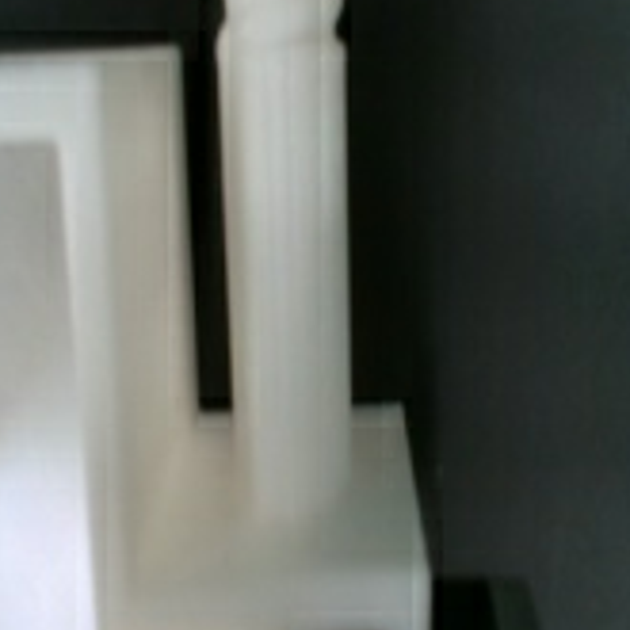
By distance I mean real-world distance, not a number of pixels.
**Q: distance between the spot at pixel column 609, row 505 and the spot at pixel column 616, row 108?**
4 cm

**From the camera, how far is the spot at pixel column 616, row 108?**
10 cm

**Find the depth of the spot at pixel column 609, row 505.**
11 cm

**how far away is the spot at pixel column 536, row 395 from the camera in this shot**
11 cm

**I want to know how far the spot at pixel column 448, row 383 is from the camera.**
11 cm

